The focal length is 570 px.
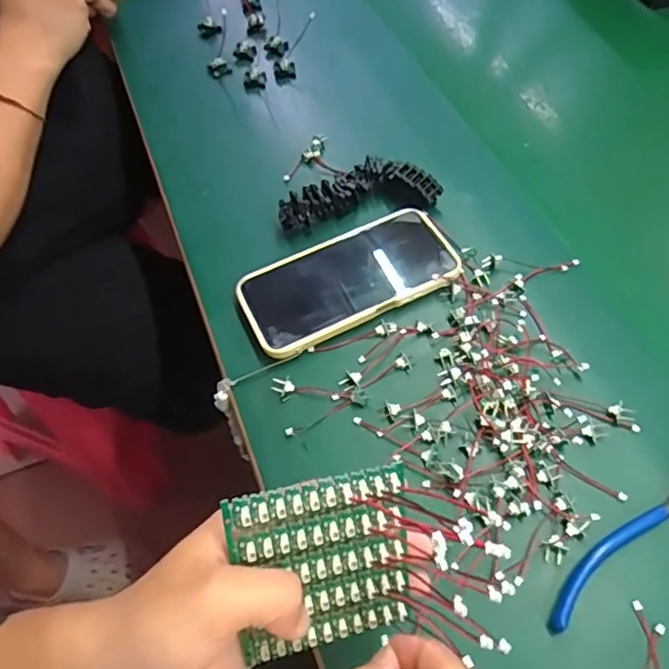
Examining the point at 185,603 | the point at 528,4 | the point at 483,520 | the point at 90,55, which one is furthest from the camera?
the point at 528,4

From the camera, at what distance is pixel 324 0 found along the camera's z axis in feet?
2.34

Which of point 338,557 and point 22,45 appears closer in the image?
point 338,557

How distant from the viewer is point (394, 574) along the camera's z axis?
275 millimetres

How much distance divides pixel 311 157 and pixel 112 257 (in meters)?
0.27

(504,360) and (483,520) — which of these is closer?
(483,520)

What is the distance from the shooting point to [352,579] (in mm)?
269

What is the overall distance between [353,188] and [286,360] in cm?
17.2

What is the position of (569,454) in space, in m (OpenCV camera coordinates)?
(0.155, 0.079, 0.372)

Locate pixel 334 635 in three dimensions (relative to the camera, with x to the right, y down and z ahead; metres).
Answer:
(0.000, 0.142, 0.268)

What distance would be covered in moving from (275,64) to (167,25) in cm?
14.3

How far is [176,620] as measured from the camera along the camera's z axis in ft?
0.74

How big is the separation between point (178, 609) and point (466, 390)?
24.4 cm

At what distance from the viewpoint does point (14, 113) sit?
52.1 centimetres

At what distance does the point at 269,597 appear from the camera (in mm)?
231

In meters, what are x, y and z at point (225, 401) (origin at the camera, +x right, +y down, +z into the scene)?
(-0.082, 0.050, 0.429)

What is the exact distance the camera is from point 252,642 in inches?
10.30

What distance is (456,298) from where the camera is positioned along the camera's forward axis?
1.468 ft

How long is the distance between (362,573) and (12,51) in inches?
21.43

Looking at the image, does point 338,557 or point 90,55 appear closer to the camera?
point 338,557

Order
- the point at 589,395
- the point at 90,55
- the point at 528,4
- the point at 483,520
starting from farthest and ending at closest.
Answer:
the point at 528,4 → the point at 90,55 → the point at 589,395 → the point at 483,520

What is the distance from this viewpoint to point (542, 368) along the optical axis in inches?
15.80

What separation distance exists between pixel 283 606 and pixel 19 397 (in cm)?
114.3
